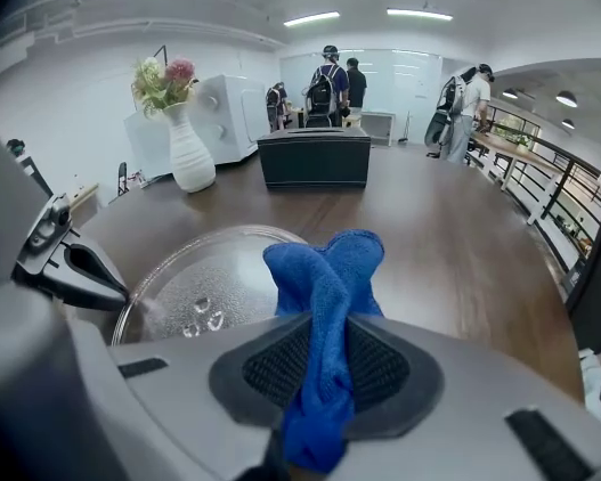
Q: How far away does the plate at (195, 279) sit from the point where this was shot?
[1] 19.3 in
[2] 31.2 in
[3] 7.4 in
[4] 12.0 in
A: 3
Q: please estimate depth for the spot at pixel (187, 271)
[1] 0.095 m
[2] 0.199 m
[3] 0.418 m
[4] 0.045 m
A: 2
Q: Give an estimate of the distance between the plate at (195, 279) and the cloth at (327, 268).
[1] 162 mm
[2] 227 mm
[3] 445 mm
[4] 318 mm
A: 1
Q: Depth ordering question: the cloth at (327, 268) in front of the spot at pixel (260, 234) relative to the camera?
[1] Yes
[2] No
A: 1
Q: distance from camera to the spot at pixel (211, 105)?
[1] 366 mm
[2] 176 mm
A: 1
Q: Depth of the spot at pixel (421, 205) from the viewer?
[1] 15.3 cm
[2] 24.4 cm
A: 2
